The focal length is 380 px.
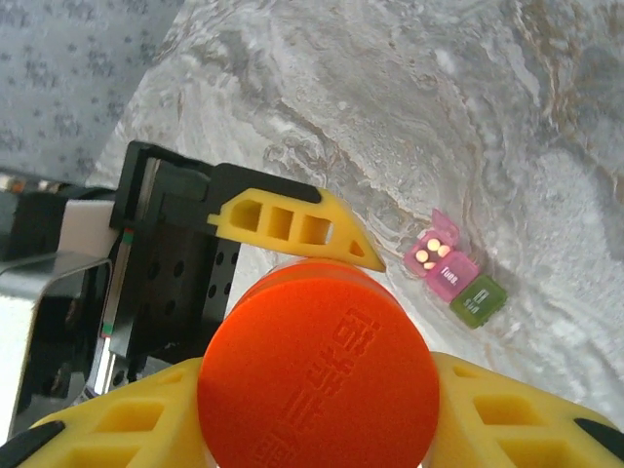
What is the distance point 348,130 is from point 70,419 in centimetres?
39.2

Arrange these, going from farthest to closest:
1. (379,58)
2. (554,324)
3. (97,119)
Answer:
(97,119)
(379,58)
(554,324)

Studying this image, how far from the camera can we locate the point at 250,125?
487 mm

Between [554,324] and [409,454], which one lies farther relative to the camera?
[554,324]

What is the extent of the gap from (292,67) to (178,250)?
38.4cm

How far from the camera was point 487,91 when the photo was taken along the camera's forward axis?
0.358 metres

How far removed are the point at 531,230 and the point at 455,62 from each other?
0.181 metres

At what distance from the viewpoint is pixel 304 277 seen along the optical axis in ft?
0.253

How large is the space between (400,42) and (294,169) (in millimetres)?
178

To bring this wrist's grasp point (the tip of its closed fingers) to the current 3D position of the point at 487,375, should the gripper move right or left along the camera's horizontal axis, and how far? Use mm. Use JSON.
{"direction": "right", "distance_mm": 35}

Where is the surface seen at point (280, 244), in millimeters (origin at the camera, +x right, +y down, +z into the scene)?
(-12, 3, 133)

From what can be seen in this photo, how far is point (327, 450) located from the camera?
0.074 metres

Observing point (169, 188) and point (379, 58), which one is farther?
point (379, 58)

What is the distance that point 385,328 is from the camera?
74 mm

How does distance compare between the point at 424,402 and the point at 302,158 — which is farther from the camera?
the point at 302,158

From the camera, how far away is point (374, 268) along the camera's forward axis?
0.454ft

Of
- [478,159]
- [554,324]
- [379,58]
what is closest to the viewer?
[554,324]

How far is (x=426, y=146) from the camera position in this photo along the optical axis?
376 millimetres

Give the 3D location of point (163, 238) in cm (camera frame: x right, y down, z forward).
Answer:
(-5.6, 0.1, 14.1)

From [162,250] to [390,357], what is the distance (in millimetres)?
101

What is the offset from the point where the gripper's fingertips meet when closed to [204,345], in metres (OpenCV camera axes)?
(-0.048, 0.012, 0.070)

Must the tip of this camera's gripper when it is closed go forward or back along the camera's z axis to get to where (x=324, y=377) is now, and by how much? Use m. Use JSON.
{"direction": "back", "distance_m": 0.019}

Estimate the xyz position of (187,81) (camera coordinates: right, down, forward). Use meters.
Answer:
(-0.185, -0.225, 0.556)

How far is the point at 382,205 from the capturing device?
0.388m

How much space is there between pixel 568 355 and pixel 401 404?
296 mm

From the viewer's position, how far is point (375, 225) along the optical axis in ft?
1.271

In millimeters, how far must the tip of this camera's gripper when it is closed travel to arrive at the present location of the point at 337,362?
22
